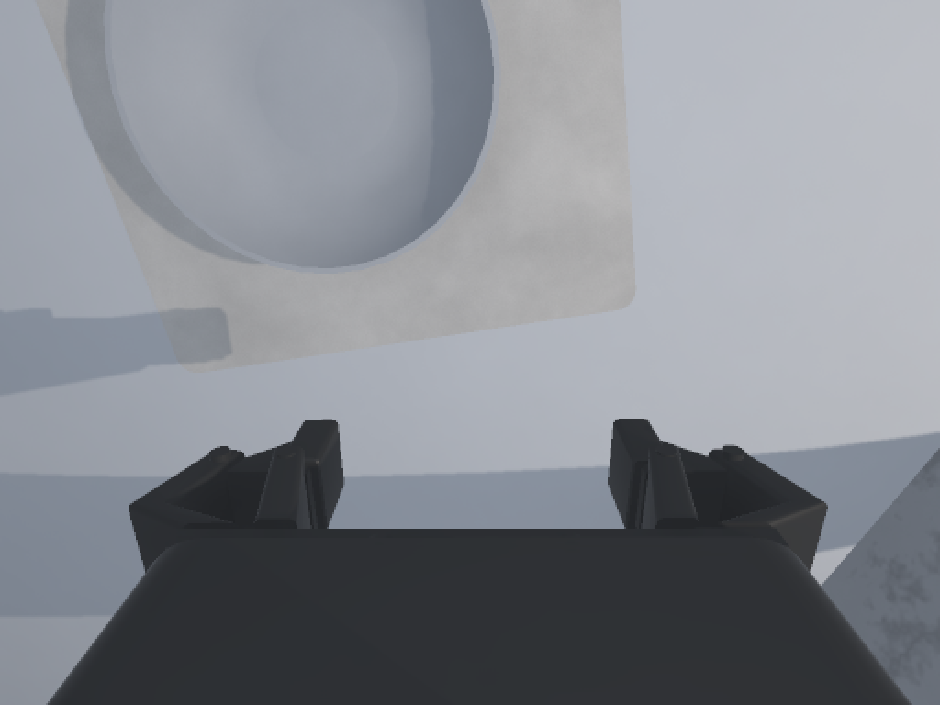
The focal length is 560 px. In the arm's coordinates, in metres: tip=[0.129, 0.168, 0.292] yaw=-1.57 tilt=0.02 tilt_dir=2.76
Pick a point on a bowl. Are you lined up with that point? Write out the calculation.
Bowl: at (309, 118)
Spot straight below the gripper: (477, 269)
Gap right in the picture ≈ -0.090 m
Gap up in the picture ≈ 0.083 m
Picture right, in the arm's axes = (cos(yaw), sin(yaw)) = (cos(-1.57), sin(-1.57)) = (0.001, -1.000)
Picture up, in the arm's axes = (-sin(yaw), cos(yaw)) = (1.000, 0.001)
Move = gap right * picture right + gap up * picture up = -0.090 * (0.001, -1.000) + 0.083 * (1.000, 0.001) = (0.083, 0.090) m
New position = tip + move = (0.129, 0.168) + (0.083, 0.090) = (0.212, 0.258) m
Length of the move = sqrt(0.083^2 + 0.090^2) = 0.122 m
Lined up (within 0.02 m)? 0.122 >= 0.02, so no
